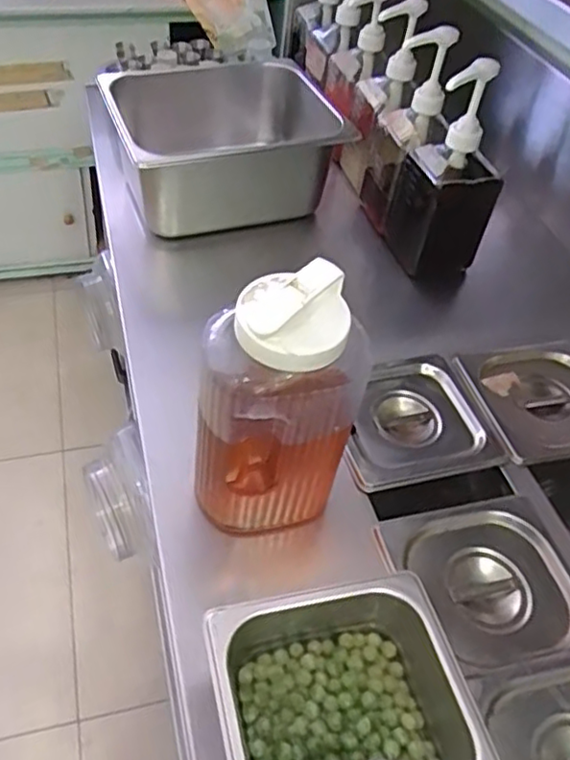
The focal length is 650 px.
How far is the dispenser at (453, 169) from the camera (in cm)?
85.3
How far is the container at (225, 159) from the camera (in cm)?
98.9
